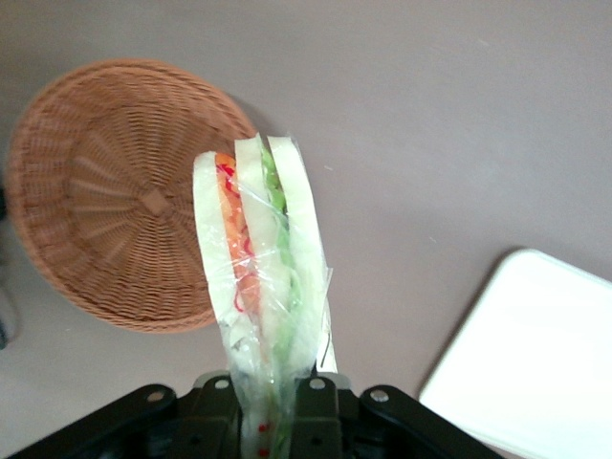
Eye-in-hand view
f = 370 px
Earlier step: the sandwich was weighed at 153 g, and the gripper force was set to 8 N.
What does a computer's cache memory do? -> Stores frequently used data for quick access
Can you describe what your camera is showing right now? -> A sandwich in clear wrapping is at my black gripper, with white bread and orange and green filling showing. Behind it is a round brown woven basket on a plain grey surface. A white object with rounded corners is partly visible on the right.
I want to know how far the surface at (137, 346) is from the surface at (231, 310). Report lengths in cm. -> 45.0 cm
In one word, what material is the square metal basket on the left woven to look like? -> Wicker (it's round and woven, not square metal)
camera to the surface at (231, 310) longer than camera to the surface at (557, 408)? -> no
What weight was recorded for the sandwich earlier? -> The sandwich was recorded at 153 g.
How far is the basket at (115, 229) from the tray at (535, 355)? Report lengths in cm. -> 54.9 cm
